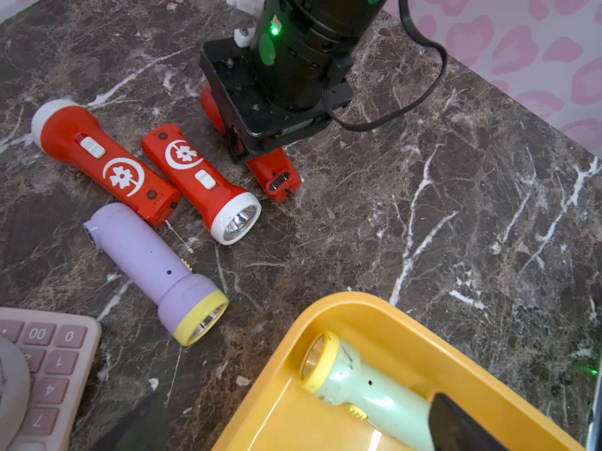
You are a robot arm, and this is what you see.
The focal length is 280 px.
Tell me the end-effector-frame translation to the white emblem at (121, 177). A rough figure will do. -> left 6 in, up 1 in and forward 7 in
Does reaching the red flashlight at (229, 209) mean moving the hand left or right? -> left
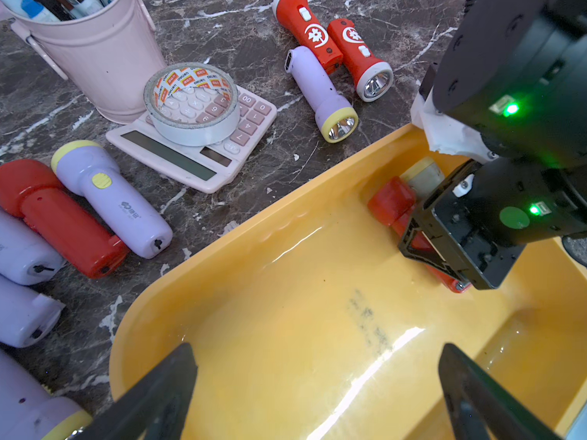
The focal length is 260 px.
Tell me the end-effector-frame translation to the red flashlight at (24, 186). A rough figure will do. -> left 10 in, up 0 in and forward 6 in
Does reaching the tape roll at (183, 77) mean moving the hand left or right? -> left
